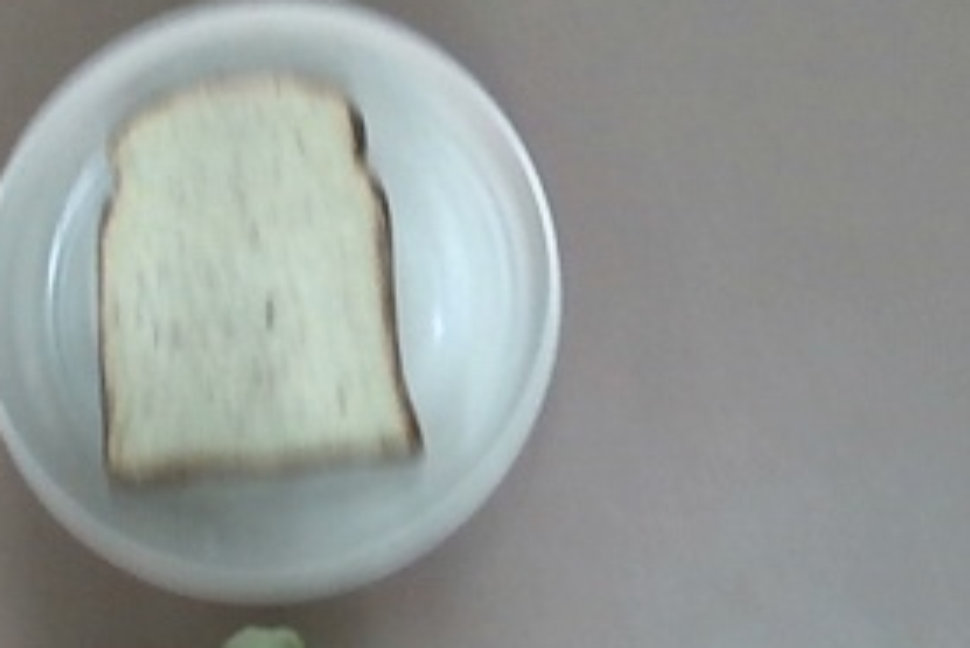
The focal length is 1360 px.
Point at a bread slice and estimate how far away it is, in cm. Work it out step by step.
Position in the image: (246, 327)
Edges: (230, 79), (264, 469)
Apparent size = √((264 - 230)² + (469 - 79)²) = 391 px
Actual size ≈ 13.4 cm
Depth = focal length · actual size / apparent size = 1360 · 13.4 / 391 = 46.6 cm
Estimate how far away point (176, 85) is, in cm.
47.0
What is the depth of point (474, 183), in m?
0.456
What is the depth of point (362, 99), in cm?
46.5
